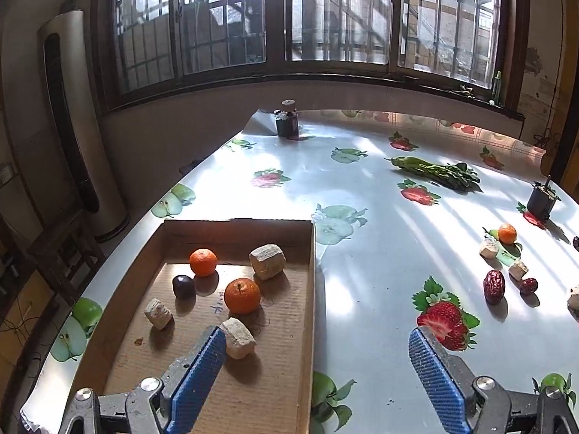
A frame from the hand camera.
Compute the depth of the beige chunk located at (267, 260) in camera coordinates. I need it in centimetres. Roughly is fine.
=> 26
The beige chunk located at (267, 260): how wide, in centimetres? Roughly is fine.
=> 4
